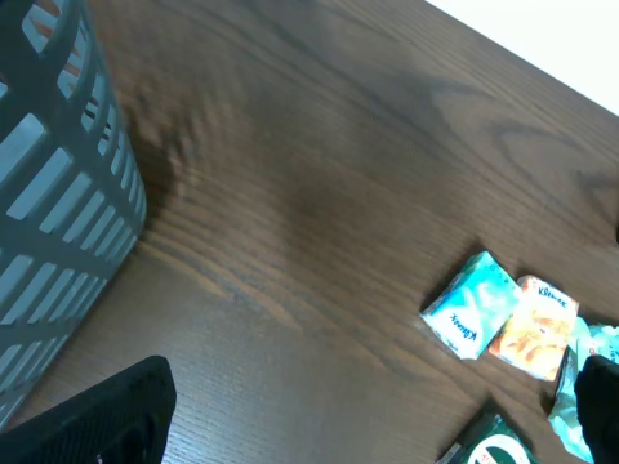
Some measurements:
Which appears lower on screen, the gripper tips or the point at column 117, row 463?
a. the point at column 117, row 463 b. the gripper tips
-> a.
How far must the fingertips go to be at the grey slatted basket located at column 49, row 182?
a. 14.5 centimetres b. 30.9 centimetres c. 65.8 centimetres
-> a.
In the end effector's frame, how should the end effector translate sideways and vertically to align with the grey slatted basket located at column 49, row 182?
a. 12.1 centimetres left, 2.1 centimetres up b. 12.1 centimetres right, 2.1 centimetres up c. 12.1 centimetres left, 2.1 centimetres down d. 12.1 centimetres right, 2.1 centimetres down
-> a.
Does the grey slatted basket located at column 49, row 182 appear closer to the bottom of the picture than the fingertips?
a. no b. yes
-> a.
